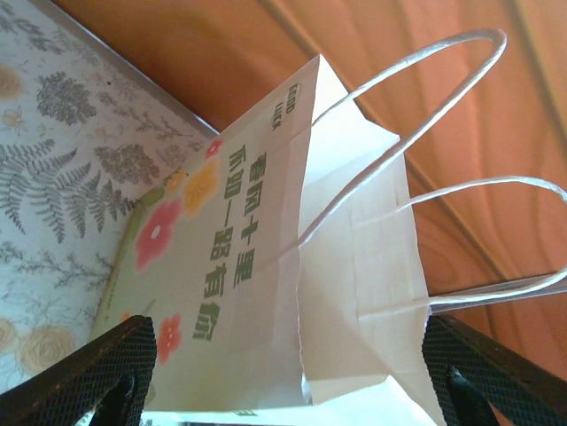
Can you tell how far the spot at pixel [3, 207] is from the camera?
29.2 centimeters
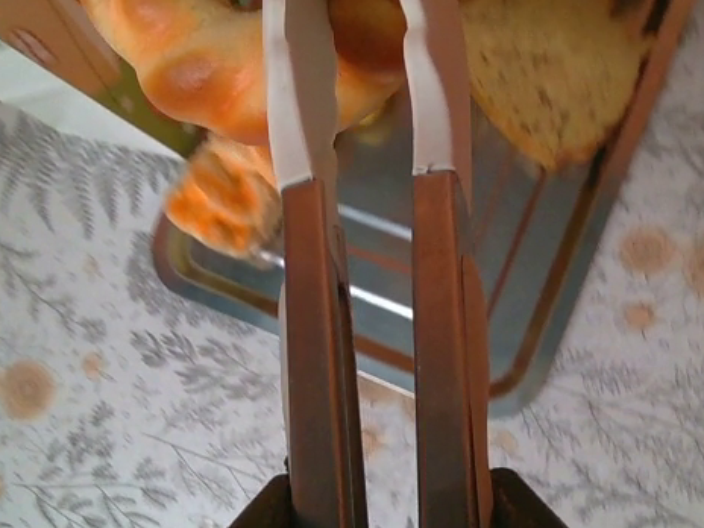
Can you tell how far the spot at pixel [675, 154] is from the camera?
33.1 centimeters
